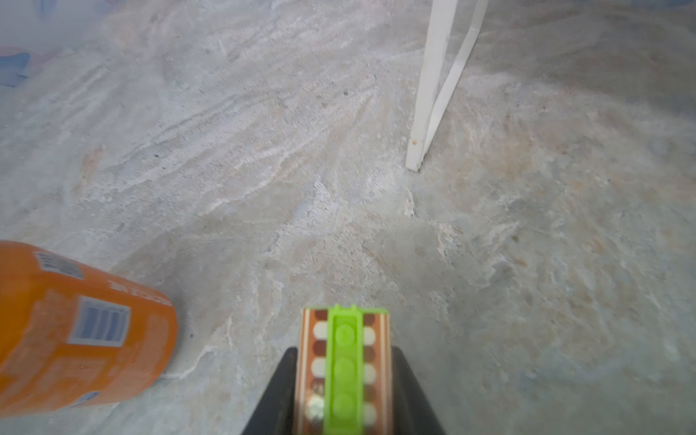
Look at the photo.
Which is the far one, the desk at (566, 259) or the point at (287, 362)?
desk at (566, 259)
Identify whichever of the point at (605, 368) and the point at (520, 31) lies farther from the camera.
point at (520, 31)
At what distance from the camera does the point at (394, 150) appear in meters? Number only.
0.252
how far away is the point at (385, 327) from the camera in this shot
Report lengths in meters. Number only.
0.076
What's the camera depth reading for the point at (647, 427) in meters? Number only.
0.161
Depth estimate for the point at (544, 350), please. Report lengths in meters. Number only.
0.179
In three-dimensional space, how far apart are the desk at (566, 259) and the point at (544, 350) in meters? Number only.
0.064
